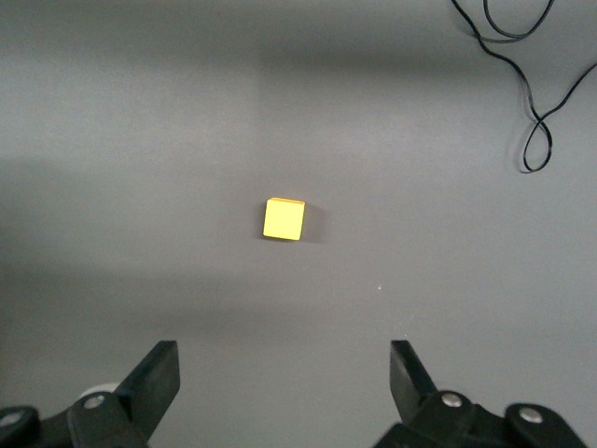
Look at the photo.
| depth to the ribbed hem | not found |
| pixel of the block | 284,218 |
